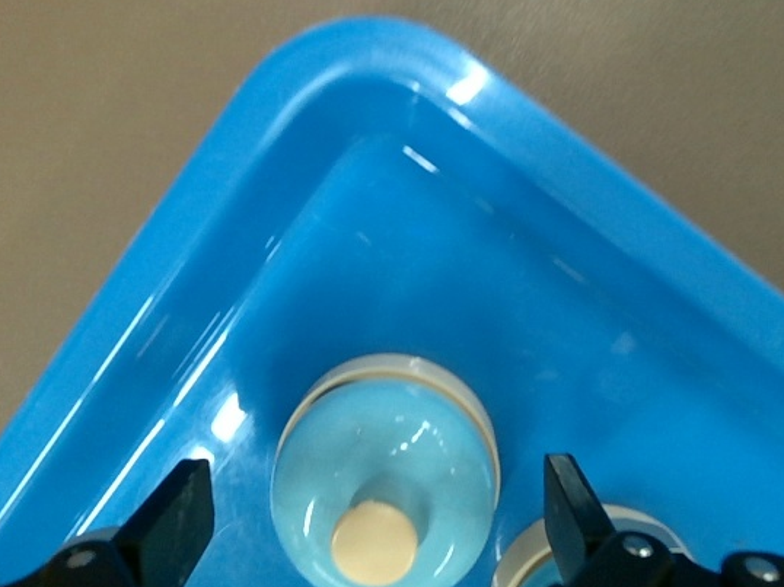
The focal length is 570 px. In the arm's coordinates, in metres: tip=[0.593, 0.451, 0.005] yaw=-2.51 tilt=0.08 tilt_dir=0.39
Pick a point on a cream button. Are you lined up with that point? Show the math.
Cream button: at (375, 544)
Going straight down, the gripper lands at: (378, 466)
Gap right in the image: about 0.003 m
Gap up in the image: about -0.005 m
Image right, in the arm's axes = (cos(yaw), sin(yaw)) = (cos(-2.51), sin(-2.51)) = (-0.807, -0.590)
Image up, in the arm's axes = (-sin(yaw), cos(yaw)) = (0.590, -0.807)
Move = gap right * image right + gap up * image up = 0.003 * (-0.807, -0.590) + (-0.005) * (0.590, -0.807) = (-0.005, 0.002) m
Goal = tip + move = (0.593, 0.451) + (-0.005, 0.002) = (0.588, 0.453) m
Distance to move = sqrt((-0.005)^2 + 0.002^2) = 0.005 m
Lined up (within 0.02 m)? 0.005 < 0.02, so yes
